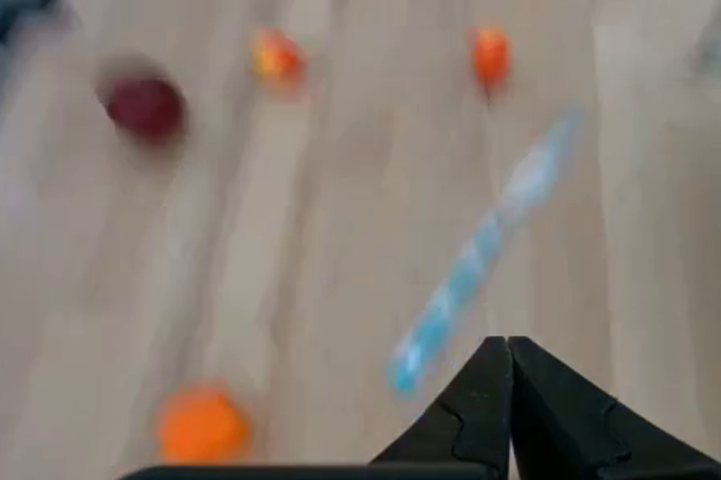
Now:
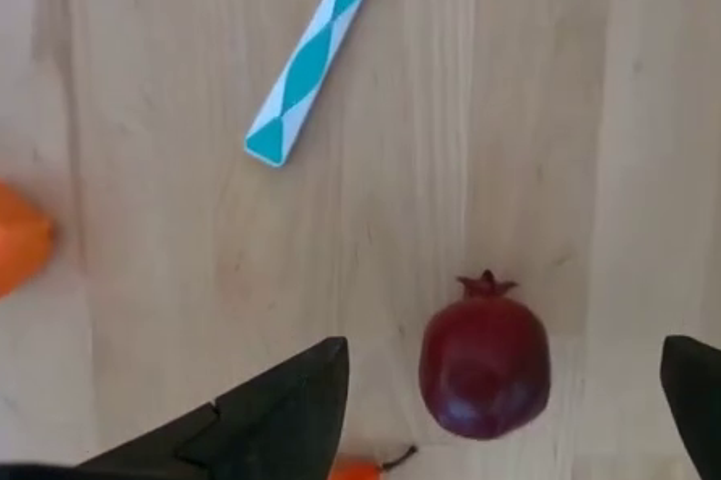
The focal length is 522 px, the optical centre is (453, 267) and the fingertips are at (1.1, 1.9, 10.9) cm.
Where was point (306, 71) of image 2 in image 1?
[422, 332]
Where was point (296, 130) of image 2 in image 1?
[415, 366]
